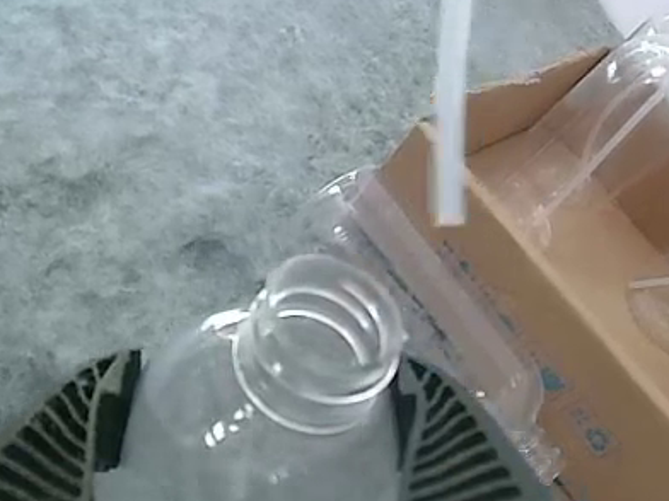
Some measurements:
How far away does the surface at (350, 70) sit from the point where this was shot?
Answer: Roughly 35.1 centimeters
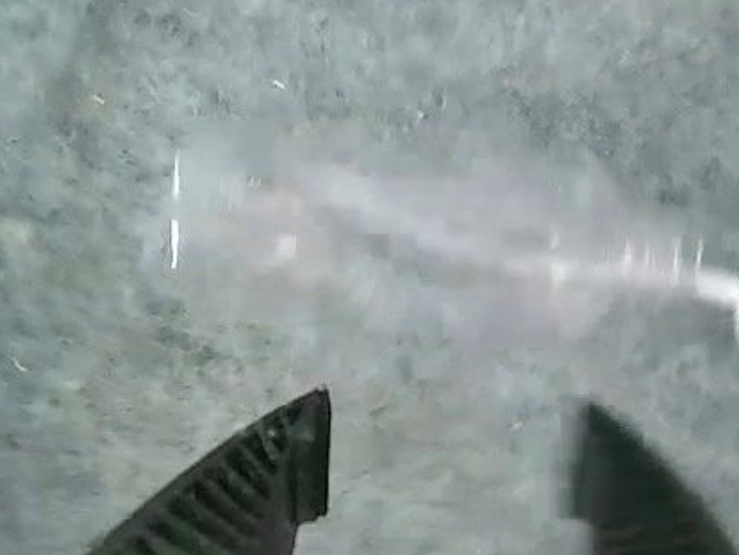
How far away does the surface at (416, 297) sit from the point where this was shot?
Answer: Roughly 20.6 centimeters
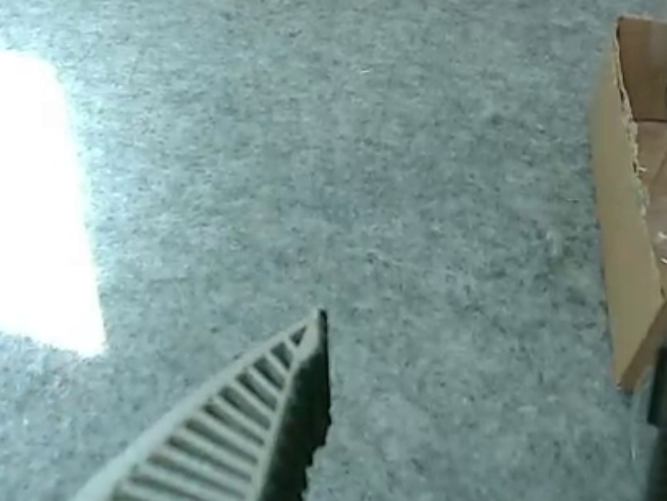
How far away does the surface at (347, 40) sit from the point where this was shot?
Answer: Roughly 38.1 centimeters
